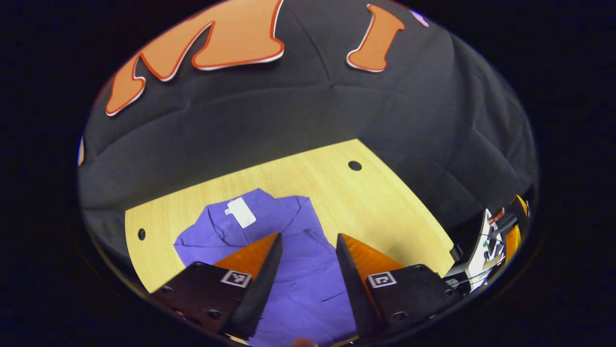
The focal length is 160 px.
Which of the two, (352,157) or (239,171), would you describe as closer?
(239,171)

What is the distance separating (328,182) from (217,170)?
35.9 cm

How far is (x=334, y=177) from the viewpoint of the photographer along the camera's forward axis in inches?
20.03

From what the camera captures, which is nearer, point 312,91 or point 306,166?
point 312,91

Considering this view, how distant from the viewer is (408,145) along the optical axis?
0.586m

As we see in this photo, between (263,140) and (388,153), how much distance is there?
1.918 ft

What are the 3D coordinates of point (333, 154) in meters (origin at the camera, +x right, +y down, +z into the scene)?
(0.098, -0.102, 0.582)

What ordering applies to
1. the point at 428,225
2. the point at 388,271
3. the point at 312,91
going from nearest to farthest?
the point at 388,271 → the point at 312,91 → the point at 428,225

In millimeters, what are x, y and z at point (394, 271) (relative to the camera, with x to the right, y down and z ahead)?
(51, 62, 64)

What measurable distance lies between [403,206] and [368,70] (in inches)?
19.77

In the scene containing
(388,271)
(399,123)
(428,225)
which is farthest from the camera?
(399,123)

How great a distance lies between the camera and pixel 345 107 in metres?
0.418

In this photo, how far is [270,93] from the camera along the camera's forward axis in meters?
0.273

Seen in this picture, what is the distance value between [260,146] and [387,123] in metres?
0.524

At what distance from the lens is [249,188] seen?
45.0 centimetres

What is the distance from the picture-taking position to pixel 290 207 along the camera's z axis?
1.370 feet

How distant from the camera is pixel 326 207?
43.1cm

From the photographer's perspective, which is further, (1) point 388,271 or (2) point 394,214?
(2) point 394,214

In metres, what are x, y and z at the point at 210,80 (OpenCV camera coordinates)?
(-0.182, -0.205, 0.185)

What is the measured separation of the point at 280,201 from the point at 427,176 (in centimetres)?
76.5

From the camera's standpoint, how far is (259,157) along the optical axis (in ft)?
1.556

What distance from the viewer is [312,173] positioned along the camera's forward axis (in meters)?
0.512

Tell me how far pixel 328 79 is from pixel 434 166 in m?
0.692
